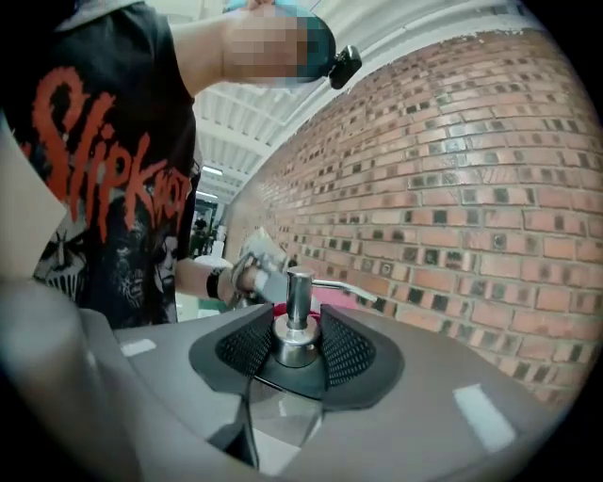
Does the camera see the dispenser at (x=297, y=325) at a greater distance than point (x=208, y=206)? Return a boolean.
False
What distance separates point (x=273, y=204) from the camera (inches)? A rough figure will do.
57
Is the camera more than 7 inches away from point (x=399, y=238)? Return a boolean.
True
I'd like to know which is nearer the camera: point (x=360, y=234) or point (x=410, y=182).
point (x=410, y=182)
